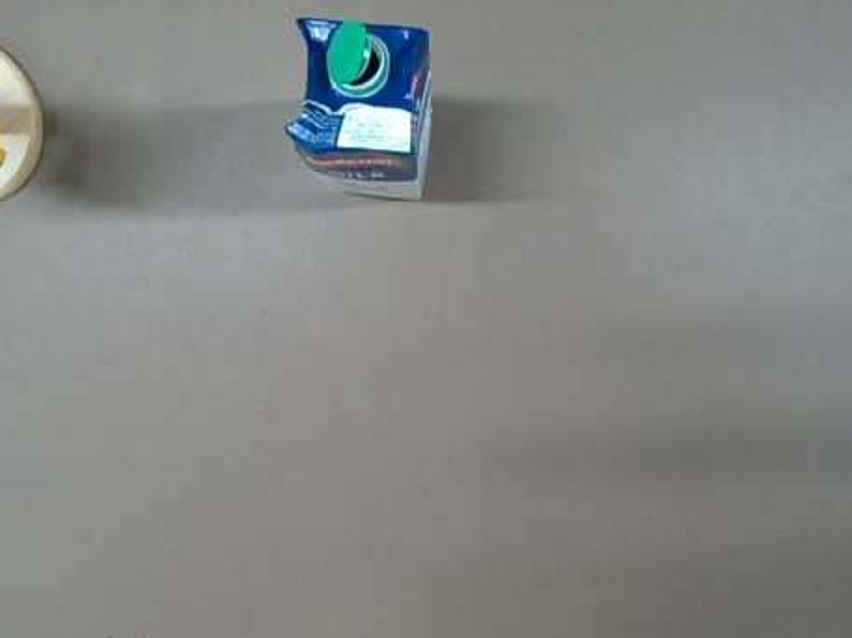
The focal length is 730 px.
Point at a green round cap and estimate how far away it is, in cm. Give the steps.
Position in the image: (351, 38)
Edges: (347, 21), (347, 83)
Span in pixels = 83 - 21 = 62 px
Physical span ~ 3.1 cm
Depth = focal length * physical span / span in pixels = 730 * 3.1 / 62 = 36.5 cm
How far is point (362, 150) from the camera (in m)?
0.382
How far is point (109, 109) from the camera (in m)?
0.571
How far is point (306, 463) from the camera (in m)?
0.628
